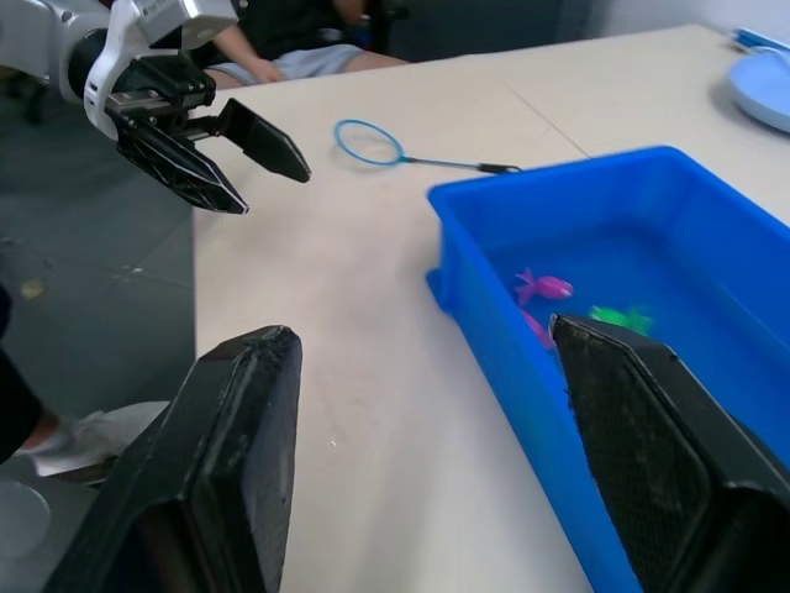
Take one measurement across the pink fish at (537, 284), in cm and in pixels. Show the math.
Real size ≈ 3.3 cm
Edges: (516, 288), (562, 280)
Size in the image = sqrt((562 - 516)^2 + (288 - 280)^2) = 47 px
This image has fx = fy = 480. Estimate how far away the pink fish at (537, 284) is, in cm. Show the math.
Distance from the camera = focal length * real size / size in the image = 480 * 3.3 / 47 = 33.7 cm
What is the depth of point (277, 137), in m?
0.33
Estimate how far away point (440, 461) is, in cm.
28.1
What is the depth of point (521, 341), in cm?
23.5
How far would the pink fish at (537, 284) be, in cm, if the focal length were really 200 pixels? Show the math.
Distance from the camera = focal length * real size / size in the image = 200 * 3.3 / 47 = 14.0 cm
